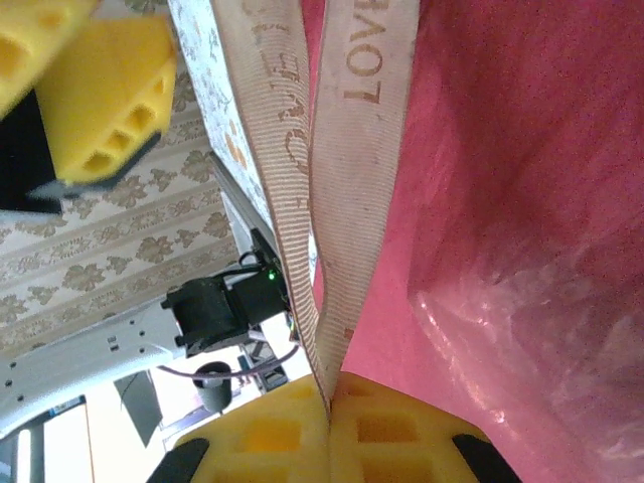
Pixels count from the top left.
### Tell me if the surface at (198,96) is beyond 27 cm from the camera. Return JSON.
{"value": true}

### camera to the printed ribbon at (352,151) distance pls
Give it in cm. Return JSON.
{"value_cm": 8.8}

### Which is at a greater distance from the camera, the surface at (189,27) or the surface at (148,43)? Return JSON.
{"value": "surface at (189,27)"}

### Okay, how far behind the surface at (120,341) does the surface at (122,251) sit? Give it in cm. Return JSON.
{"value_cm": 31.4}

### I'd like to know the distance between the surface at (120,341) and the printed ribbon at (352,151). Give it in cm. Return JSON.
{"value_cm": 42.4}

